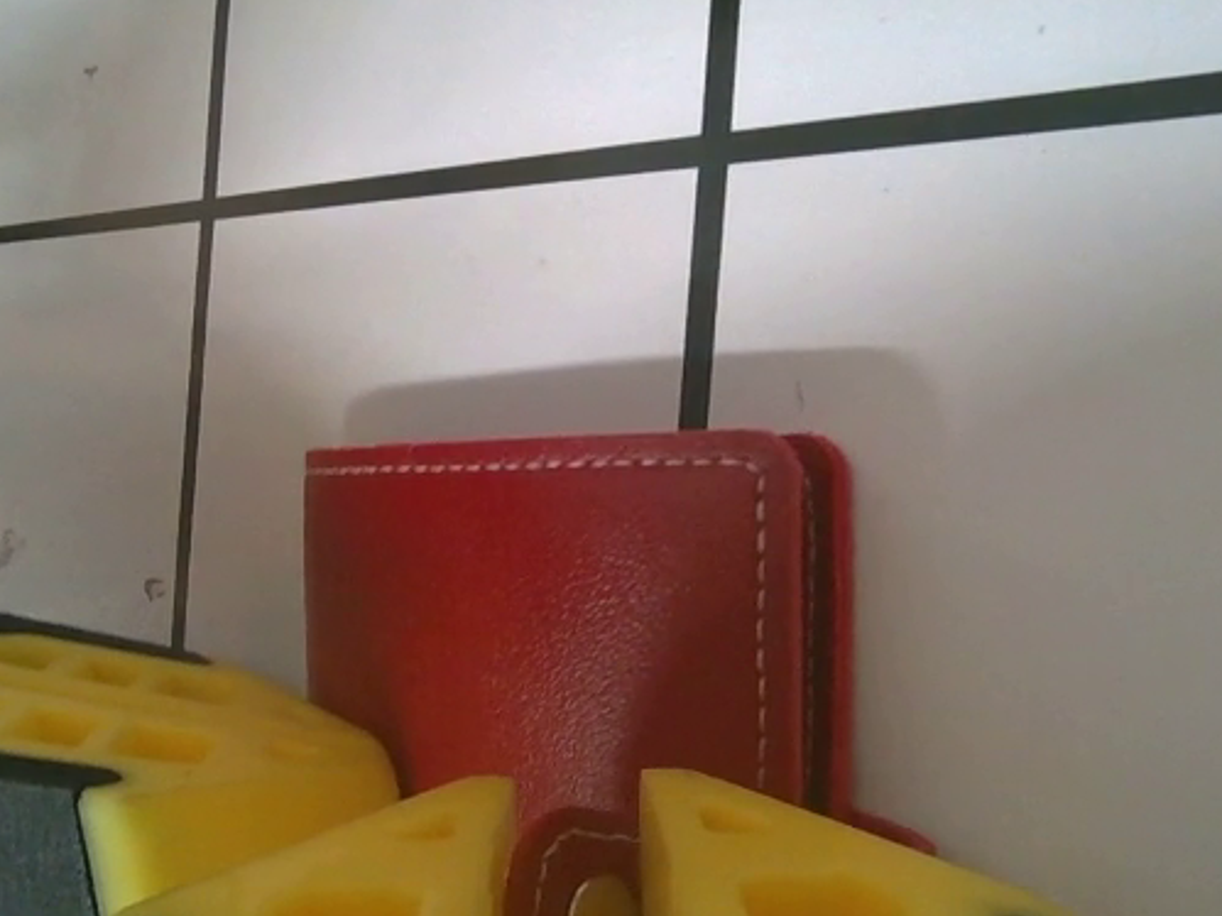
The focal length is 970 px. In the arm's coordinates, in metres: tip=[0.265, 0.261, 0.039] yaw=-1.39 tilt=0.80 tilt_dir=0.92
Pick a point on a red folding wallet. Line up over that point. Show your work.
Red folding wallet: at (566, 615)
Going straight down, the gripper lands at: (712, 767)
Error right in the picture ≈ -0.010 m
Error up in the picture ≈ 0.019 m
Picture right, in the arm's axes = (cos(yaw), sin(yaw)) = (cos(-1.39), sin(-1.39)) = (0.180, -0.984)
Picture up, in the arm's axes = (-sin(yaw), cos(yaw)) = (0.984, 0.180)
Move = error right · picture right + error up · picture up = -0.010 · (0.180, -0.984) + 0.019 · (0.984, 0.180) = (0.017, 0.013) m
Goal = tip + move = (0.265, 0.261) + (0.017, 0.013) = (0.282, 0.274) m
Distance to move = √(0.017² + 0.013²) = 0.021 m
Lined up before moving (within 0.02 m)? 0.021 ≥ 0.02, so no
